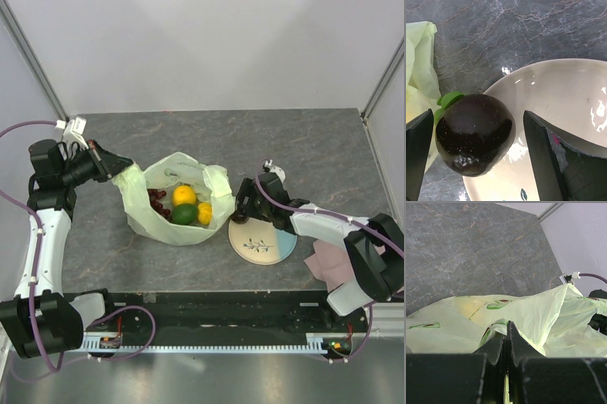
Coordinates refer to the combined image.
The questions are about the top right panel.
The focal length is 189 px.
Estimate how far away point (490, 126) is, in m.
0.13
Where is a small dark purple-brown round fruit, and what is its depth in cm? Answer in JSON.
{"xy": [474, 133], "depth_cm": 13.0}
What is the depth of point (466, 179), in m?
0.20
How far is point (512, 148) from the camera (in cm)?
18.0
